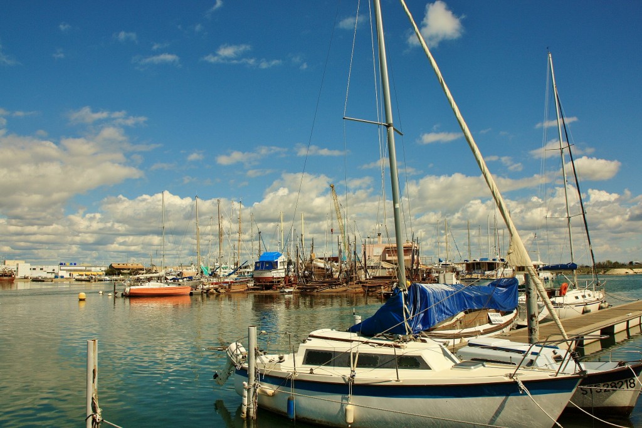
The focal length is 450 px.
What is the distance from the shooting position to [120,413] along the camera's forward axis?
1833 centimetres

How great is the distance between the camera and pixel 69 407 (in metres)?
19.2

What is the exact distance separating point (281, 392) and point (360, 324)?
457 cm

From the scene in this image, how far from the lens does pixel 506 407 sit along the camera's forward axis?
42.2ft

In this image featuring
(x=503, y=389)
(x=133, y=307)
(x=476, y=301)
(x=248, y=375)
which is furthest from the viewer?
(x=133, y=307)

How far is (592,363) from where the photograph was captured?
16.6 metres

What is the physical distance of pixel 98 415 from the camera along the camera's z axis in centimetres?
1341

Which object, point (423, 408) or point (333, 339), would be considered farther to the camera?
point (333, 339)

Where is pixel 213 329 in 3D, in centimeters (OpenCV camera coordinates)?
(-1004, 1077, 4162)

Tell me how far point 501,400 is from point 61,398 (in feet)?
62.3

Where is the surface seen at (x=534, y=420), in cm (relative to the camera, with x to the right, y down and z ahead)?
(613, 594, 1280)

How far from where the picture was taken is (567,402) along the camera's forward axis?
13.0 metres

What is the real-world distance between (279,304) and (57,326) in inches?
1180

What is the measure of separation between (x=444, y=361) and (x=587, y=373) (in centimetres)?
510

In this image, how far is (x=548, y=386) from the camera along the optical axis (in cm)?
1280

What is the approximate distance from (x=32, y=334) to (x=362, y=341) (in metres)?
36.0

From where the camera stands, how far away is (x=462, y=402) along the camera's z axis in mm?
13102

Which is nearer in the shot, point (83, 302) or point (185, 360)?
point (185, 360)

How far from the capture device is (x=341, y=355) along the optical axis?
51.3 ft

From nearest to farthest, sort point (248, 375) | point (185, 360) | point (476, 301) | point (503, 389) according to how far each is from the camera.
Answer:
point (503, 389) < point (248, 375) < point (476, 301) < point (185, 360)

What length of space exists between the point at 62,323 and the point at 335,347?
4324 cm

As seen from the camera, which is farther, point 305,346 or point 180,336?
point 180,336

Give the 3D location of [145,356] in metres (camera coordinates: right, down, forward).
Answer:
(-11.62, 9.44, 29.56)
